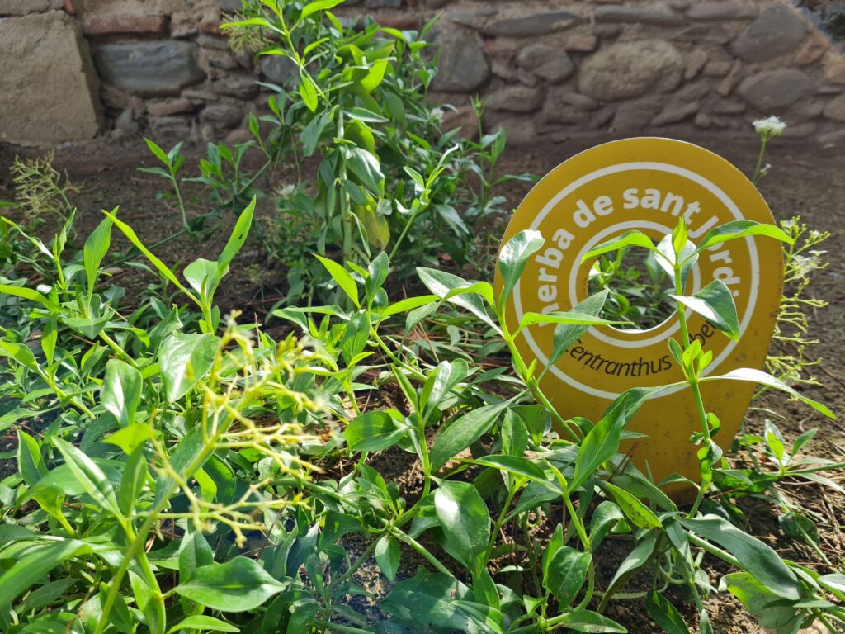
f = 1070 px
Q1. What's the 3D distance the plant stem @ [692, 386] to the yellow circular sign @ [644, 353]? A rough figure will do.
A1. 108 mm

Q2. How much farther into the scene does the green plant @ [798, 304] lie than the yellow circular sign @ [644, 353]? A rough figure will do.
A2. 218 mm

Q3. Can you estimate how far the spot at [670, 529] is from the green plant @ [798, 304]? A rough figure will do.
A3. 404 mm

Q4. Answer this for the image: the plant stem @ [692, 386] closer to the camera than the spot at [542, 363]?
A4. yes

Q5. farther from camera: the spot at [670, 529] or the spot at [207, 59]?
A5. the spot at [207, 59]

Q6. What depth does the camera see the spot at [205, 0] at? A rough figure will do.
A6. 1290 mm

